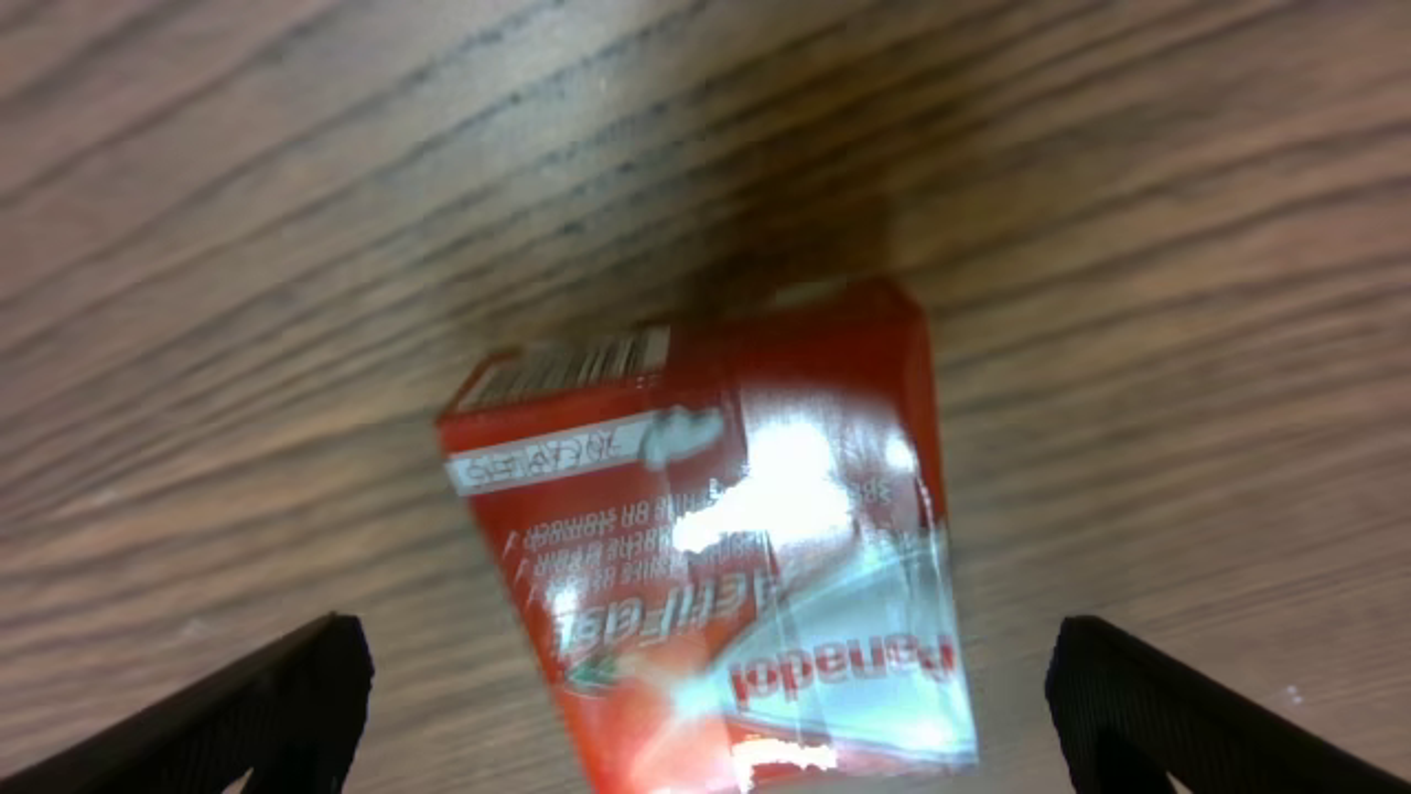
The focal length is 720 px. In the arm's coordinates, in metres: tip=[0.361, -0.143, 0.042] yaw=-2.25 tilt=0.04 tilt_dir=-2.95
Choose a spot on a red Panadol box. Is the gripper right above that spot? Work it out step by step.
Red Panadol box: pixel (693, 466)
Spot straight below the gripper: (695, 583)
Error right in the image ≈ 0.000 m
Error up in the image ≈ 0.019 m
Image right, in the arm's axes = (cos(yaw), sin(yaw)) = (cos(-2.25), sin(-2.25)) = (-0.628, -0.778)
Image up, in the arm's axes = (-sin(yaw), cos(yaw)) = (0.778, -0.628)
Move = error right · image right + error up · image up = 0.000 · (-0.628, -0.778) + 0.019 · (0.778, -0.628) = (0.015, -0.012) m
Target = tip + move = (0.361, -0.143) + (0.015, -0.012) = (0.376, -0.155) m
Length of the move = √(0.015² + (-0.012)²) = 0.019 m
Lined up (within 0.02 m)? 0.019 < 0.02, so yes
